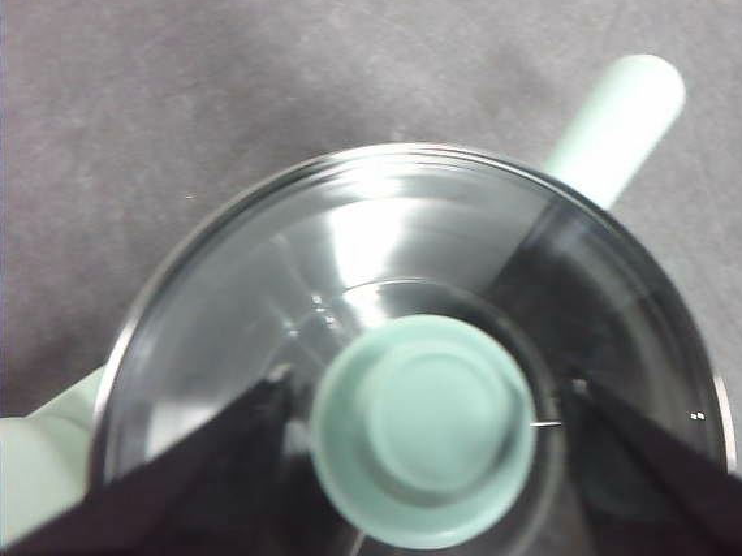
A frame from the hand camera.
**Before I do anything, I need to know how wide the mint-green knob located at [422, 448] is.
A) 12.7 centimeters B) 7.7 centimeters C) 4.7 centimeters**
C)

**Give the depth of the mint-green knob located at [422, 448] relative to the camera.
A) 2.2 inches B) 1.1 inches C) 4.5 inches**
C)

